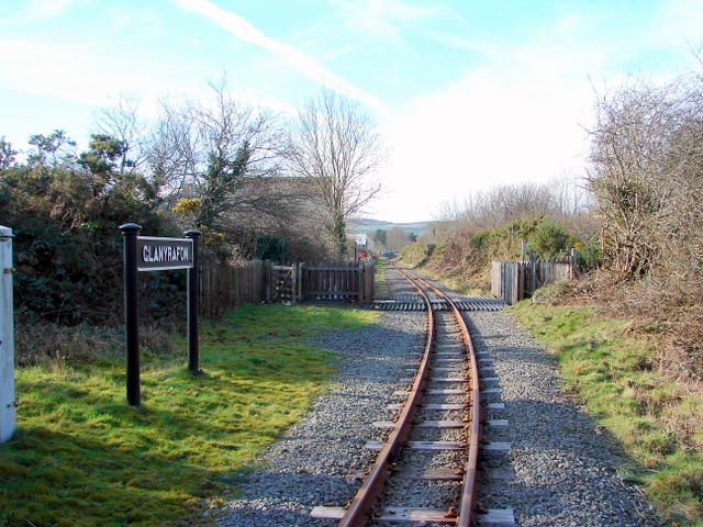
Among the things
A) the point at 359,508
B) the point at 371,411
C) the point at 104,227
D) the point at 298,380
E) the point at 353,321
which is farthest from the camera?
the point at 353,321

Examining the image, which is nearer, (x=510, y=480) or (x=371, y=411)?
(x=510, y=480)

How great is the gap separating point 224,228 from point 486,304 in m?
10.5

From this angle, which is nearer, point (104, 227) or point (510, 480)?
point (510, 480)

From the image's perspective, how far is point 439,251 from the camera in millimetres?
53875

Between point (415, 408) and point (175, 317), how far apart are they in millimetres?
7014

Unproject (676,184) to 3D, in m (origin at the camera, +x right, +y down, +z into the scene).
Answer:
(5.20, -1.26, 9.64)

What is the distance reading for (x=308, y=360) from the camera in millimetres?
10914

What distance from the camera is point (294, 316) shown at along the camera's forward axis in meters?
17.6

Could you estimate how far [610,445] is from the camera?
20.5ft

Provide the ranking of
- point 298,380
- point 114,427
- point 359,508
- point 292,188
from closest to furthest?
point 359,508
point 114,427
point 298,380
point 292,188

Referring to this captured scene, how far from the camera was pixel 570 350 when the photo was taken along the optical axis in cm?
1143

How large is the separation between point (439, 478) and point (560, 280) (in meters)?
15.8

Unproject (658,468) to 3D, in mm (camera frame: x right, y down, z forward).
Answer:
(2812, 1876, 5512)

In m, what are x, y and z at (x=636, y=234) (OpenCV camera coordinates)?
(6.79, -0.69, 14.34)

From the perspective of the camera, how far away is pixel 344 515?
14.3 feet

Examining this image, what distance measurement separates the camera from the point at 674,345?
934 cm

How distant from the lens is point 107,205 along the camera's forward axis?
1277 centimetres

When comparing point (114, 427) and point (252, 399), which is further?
point (252, 399)

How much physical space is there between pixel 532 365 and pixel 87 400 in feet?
23.9

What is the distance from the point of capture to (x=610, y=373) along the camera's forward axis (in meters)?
9.27

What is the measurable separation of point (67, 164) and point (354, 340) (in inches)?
319

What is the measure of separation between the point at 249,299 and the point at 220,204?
5.63m
